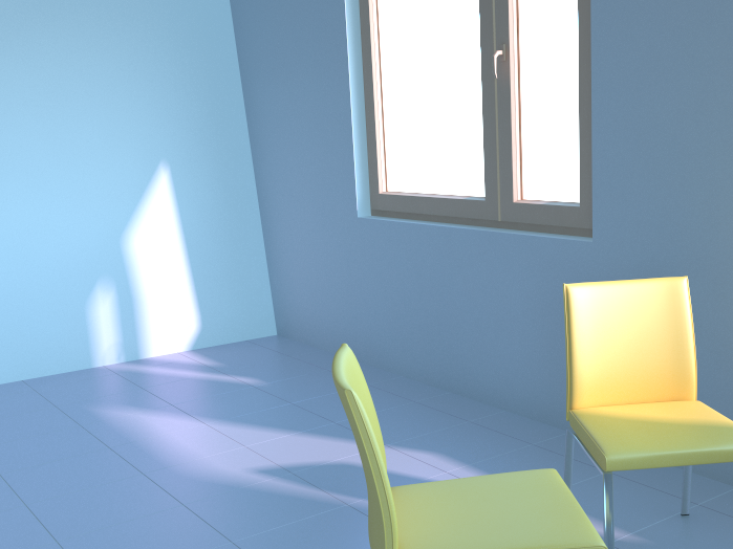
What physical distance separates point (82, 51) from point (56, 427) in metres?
1.95

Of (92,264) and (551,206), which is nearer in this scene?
(551,206)

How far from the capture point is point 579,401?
2462 mm

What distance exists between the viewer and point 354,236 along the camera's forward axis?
441cm

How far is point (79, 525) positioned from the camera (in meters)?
2.82

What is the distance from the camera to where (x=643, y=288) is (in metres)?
2.49

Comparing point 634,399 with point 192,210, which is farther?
point 192,210

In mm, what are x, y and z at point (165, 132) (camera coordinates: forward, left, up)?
(4927, 1044, 736)

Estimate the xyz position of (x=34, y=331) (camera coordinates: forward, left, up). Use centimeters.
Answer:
(458, 161, -28)

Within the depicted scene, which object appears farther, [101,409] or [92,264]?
[92,264]

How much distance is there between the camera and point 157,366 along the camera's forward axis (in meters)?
4.70

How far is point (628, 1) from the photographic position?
2.89 meters

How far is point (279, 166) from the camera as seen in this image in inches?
194

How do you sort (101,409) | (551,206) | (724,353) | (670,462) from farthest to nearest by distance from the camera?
(101,409)
(551,206)
(724,353)
(670,462)

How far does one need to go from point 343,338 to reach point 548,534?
2.97 meters

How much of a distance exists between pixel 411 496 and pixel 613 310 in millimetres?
862

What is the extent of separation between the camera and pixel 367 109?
14.0 feet

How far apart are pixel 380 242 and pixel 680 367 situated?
1.98 m

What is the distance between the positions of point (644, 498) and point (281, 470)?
1202 millimetres

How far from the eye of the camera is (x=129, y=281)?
480 cm

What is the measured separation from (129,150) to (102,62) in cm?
45

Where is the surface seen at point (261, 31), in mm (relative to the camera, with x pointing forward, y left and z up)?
(4896, 539, 1252)

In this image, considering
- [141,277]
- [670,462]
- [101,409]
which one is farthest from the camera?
[141,277]
